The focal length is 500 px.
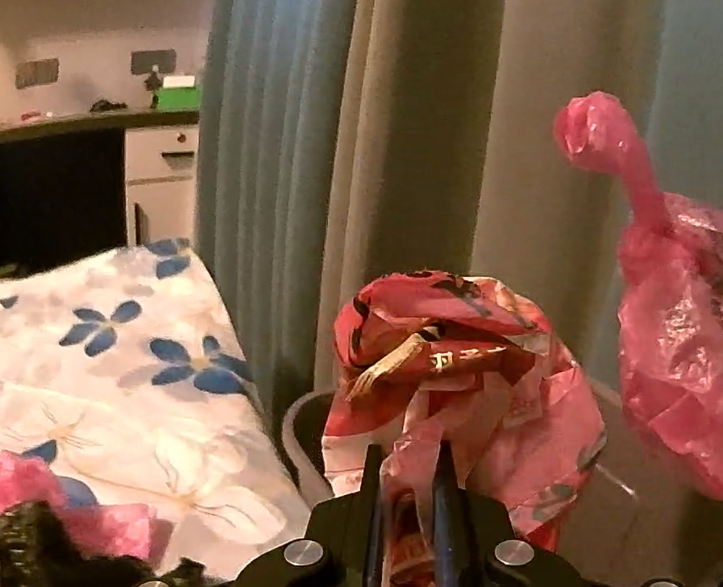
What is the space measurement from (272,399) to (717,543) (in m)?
0.624

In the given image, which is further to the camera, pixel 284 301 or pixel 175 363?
pixel 284 301

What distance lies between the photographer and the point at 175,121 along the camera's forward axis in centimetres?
122.1

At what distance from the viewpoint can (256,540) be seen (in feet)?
0.746

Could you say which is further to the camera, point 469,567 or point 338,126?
point 338,126

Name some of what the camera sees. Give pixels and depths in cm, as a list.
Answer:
- grey bin (305, 422): 27.1 cm
- floral bedspread (109, 375): 35.6 cm
- crumpled red printed wrapper (463, 375): 11.2 cm
- knotted pink plastic bag (713, 326): 11.4 cm
- desk (37, 181): 122.9 cm

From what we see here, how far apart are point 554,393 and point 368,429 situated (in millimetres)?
52

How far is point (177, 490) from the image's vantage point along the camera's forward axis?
0.839ft

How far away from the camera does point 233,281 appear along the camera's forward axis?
966 mm

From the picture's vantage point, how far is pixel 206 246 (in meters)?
1.196

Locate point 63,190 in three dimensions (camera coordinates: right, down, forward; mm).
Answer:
(-886, -320, 1244)

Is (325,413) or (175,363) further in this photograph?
(175,363)

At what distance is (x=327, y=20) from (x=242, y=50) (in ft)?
1.492

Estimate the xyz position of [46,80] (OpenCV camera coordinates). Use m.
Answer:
(-1.170, -0.804, 1.412)

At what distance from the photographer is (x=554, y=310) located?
37.1cm

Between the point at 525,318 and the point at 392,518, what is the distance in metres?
0.062

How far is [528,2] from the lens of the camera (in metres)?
0.311

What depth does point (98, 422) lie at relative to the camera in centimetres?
30.2
